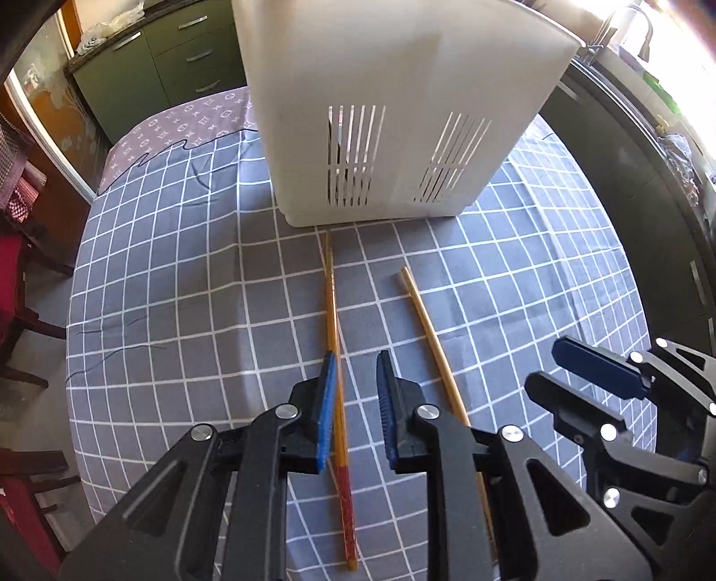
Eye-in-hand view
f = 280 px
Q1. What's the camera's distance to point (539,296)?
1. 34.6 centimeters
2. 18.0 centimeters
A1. 2

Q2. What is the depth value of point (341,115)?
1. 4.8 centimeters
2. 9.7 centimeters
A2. 2

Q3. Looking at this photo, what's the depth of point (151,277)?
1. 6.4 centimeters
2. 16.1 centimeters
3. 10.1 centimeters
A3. 2

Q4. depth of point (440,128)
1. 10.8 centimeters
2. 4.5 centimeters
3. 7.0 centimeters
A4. 1

